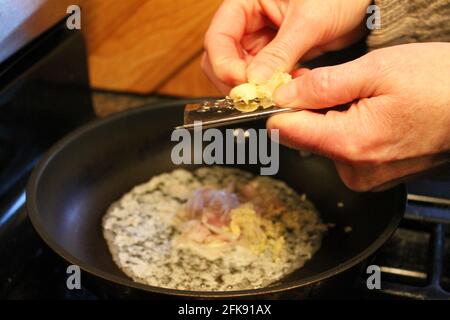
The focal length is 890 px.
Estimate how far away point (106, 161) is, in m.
0.708
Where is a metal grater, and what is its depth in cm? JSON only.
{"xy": [223, 114], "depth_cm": 56.9}
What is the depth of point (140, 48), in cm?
81.8
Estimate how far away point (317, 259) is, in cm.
63.5
